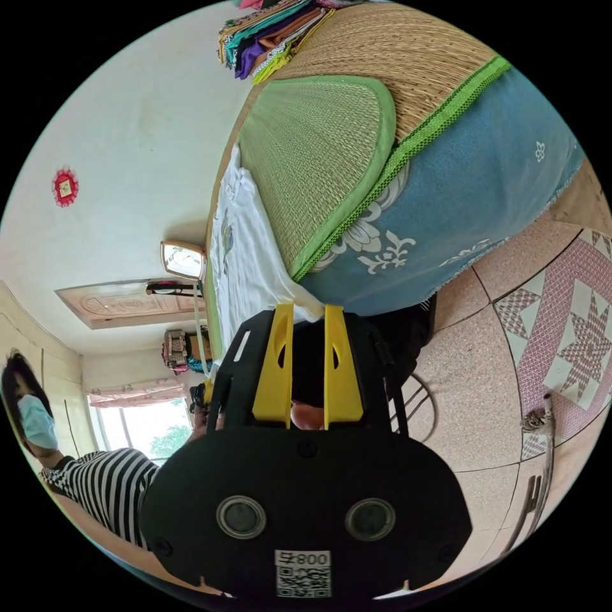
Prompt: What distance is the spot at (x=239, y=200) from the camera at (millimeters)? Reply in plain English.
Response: Approximately 391 mm.

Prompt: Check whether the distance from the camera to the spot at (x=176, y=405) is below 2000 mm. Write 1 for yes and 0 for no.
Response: 0

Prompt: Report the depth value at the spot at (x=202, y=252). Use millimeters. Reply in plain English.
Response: Depth: 1137 mm.

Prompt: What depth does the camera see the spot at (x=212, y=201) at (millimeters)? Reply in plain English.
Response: Approximately 890 mm.

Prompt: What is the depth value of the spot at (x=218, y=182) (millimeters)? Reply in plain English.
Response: It's roughly 727 mm from the lens.

